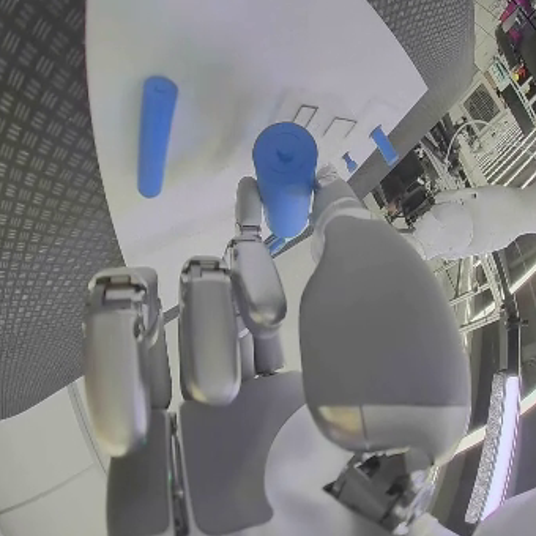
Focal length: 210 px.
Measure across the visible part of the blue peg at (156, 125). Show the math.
Actual size ≈ 5.0 cm
Endpoints: (149, 198), (161, 75)
Apparent size = sqrt((161 - 149)^2 + (198 - 75)^2) = 124 px
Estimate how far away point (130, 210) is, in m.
0.114
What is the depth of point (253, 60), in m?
0.092
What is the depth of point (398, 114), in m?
0.269
